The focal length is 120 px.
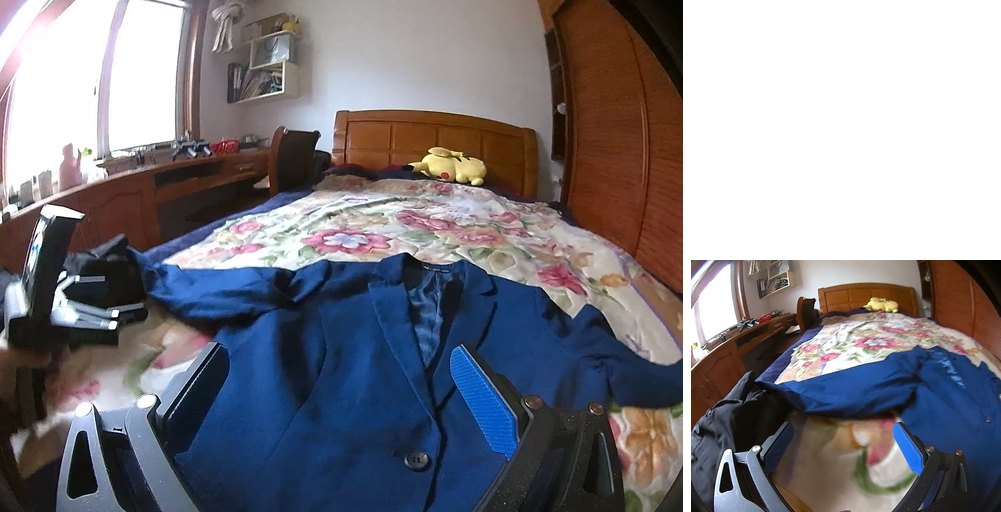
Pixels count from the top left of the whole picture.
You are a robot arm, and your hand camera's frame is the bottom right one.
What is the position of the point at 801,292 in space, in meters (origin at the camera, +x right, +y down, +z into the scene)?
(-0.616, -1.451, 1.254)

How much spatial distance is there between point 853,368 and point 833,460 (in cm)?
20.8

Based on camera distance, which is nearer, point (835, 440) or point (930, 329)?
point (835, 440)

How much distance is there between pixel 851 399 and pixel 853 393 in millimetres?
20

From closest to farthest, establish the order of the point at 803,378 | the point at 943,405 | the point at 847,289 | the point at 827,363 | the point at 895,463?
the point at 895,463 → the point at 943,405 → the point at 803,378 → the point at 827,363 → the point at 847,289

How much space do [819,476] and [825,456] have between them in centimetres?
3.1

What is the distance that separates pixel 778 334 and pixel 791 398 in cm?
135.7

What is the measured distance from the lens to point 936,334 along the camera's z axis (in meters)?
0.565

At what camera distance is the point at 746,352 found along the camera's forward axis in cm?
77.7

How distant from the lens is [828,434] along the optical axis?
18.0 cm

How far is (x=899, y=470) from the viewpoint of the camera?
0.120 metres

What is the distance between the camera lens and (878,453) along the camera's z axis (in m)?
0.146

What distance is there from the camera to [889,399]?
182 millimetres

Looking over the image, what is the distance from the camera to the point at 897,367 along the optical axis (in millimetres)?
230

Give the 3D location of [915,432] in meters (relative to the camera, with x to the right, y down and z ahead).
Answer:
(0.109, 0.062, 0.148)

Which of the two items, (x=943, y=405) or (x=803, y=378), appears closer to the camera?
(x=943, y=405)

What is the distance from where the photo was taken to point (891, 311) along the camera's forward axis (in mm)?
1099
